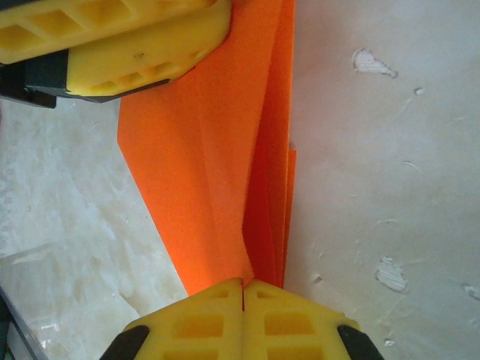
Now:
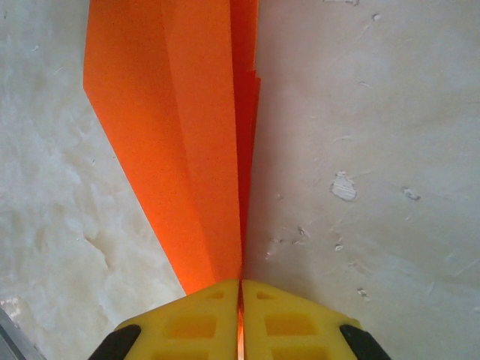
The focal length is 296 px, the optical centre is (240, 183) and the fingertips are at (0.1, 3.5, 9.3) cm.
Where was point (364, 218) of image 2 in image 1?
[417, 313]
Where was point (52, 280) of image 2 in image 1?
[90, 331]
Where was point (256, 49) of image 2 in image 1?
[290, 121]
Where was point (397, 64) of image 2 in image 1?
[447, 143]
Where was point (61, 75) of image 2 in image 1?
[96, 132]
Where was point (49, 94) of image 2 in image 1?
[85, 150]
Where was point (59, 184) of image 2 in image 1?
[95, 237]
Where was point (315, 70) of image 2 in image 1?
[353, 145]
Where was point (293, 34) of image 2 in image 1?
[327, 106]
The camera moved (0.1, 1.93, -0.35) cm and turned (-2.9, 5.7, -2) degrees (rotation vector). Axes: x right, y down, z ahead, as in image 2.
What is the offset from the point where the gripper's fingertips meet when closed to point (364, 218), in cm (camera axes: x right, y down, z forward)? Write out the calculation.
Same point in image 1: (417, 313)
Lens distortion: small
With the camera's turn undone = (417, 313) rotated by (2.9, -5.7, 2) degrees = (372, 295)
Shift in y = 295 - 218 = 77 px
Pixels from centre = 295 - 183 = 112 px
Depth = (focal length × move down - pixels from centre × move ahead) / shift = (296 × 1.93 - 112 × (-0.35)) / 77 = (571.28 - (-39.2)) / 77 = 610.48 / 77 = 7.9 cm
Right of the camera = (x - centre x) × depth / focal length = (364 - 240) × 7.9 / 296 = 3.3 cm
Down from the camera = (y - centre y) × depth / focal length = (218 - 183) × 7.9 / 296 = 0.9 cm
From the fingertips = (right, down, depth) - fingertips = (3.3, 0.9, 7.9) - (0.1, 3.5, 9.3) = (3.2, -2.6, -1.4) cm
Between the fingers? no
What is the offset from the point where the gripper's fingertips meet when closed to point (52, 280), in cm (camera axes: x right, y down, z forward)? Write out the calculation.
Same point in image 1: (90, 331)
Lens distortion: small
With the camera's turn undone = (90, 331) rotated by (2.9, -5.7, 2) degrees = (50, 315)
Shift in y = 315 - 280 = 35 px
Pixels from centre = 315 - 183 = 132 px
Depth = (focal length × move down - pixels from centre × move ahead) / shift = (296 × 1.93 - 132 × (-0.35)) / 35 = (571.28 - (-46.2)) / 35 = 617.48 / 35 = 17.6 cm
Right of the camera = (x - centre x) × depth / focal length = (52 - 240) × 17.6 / 296 = -11.2 cm
Down from the camera = (y - centre y) × depth / focal length = (280 - 183) × 17.6 / 296 = 5.8 cm
From the fingertips = (right, down, depth) - fingertips = (-11.2, 5.8, 17.6) - (0.1, 3.5, 9.3) = (-11.3, 2.3, 8.3) cm
Between the fingers? no
